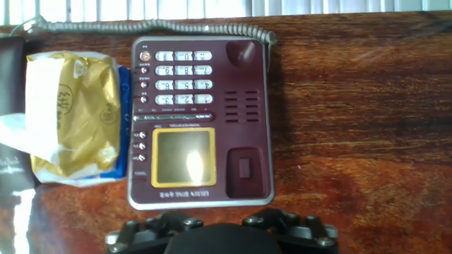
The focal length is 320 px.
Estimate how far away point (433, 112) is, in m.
0.429
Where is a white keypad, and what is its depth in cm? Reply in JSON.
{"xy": [164, 56], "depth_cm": 38.7}
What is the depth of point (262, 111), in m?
0.378
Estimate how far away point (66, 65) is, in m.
0.325
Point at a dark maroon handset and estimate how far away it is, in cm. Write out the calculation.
Pixel: (200, 166)
Edges: (196, 36), (201, 207)
Span in pixels = √((201 - 196)² + (207 - 36)²) = 171 px
Real span ≈ 20.4 cm
Depth = focal length · real span / span in pixels = 320 · 20.4 / 171 = 38.2 cm
